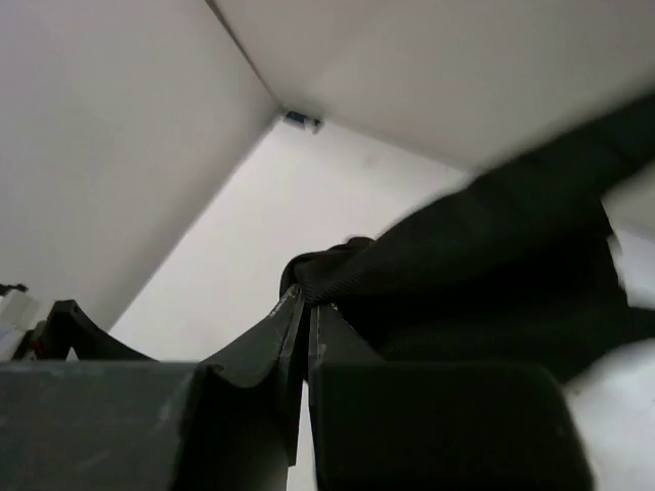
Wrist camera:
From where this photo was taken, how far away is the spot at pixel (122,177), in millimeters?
732

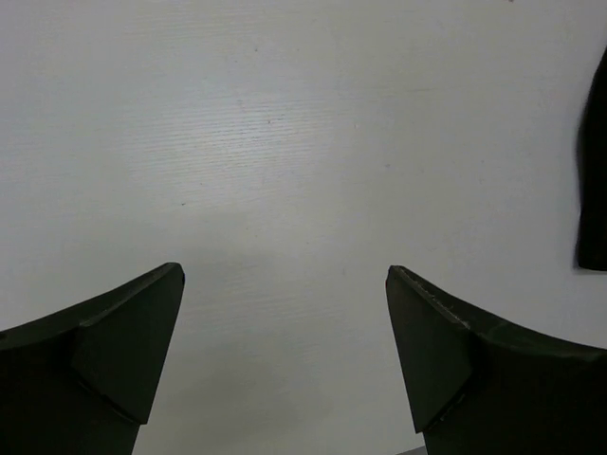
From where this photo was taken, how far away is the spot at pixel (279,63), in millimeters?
368

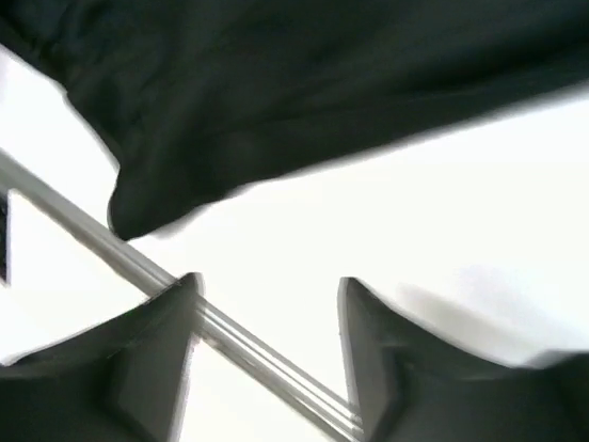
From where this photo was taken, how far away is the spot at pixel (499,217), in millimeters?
198

